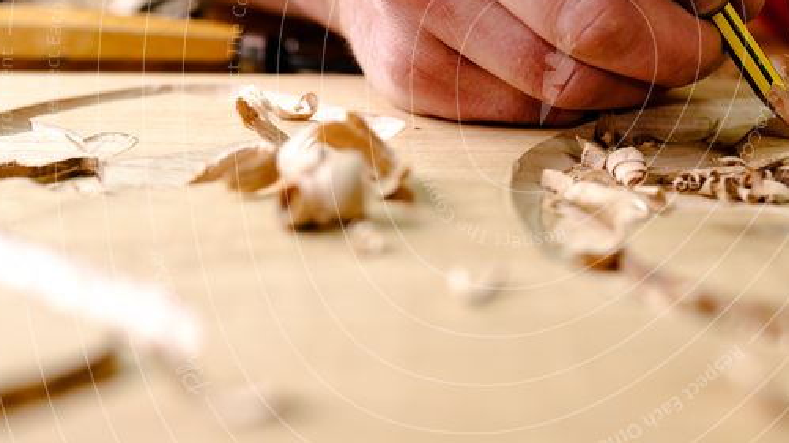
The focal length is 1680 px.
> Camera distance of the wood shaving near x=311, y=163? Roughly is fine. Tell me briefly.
37 cm from the camera.
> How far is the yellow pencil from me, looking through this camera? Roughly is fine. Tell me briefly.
It's roughly 46 cm from the lens.
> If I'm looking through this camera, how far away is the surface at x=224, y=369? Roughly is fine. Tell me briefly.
The camera is 31 cm from the surface at x=224, y=369.
